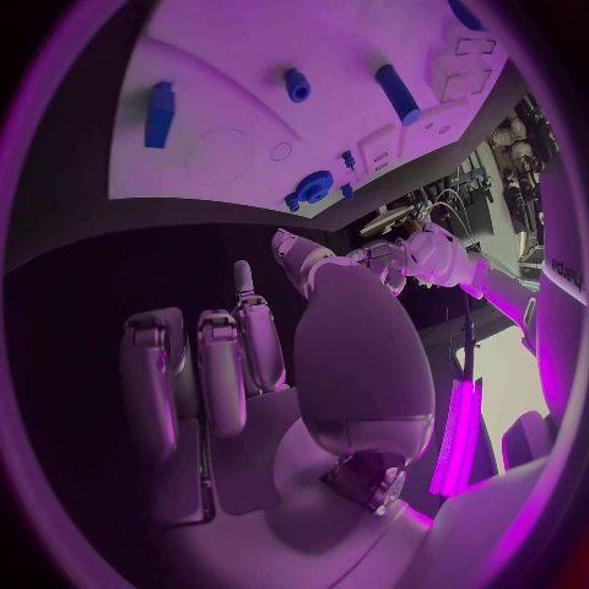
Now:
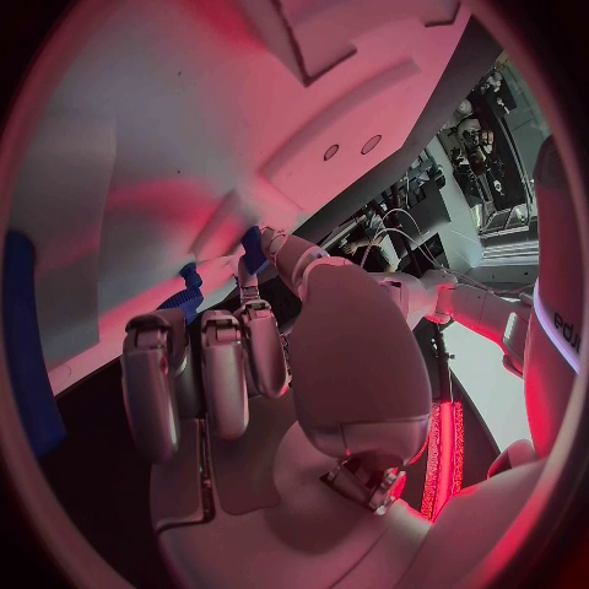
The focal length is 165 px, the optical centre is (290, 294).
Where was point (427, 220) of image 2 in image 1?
[472, 226]
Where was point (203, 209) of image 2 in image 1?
[381, 123]
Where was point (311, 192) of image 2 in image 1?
[410, 145]
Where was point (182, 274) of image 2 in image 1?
[344, 155]
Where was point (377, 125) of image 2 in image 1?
[447, 121]
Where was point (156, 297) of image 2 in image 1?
[323, 161]
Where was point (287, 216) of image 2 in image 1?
[393, 155]
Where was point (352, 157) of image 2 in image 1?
[433, 134]
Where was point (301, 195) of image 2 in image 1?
[406, 144]
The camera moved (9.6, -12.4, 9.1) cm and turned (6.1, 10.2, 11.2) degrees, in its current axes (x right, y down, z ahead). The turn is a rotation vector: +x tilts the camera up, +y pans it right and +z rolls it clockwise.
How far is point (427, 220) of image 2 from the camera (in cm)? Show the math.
Match in image 1: (472, 226)
Lens distortion: too large to triangulate
Depth by eye: about 95.9 cm
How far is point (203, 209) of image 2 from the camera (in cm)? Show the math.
Match in image 1: (381, 123)
Lens distortion: too large to triangulate
Depth by eye: about 7.8 cm
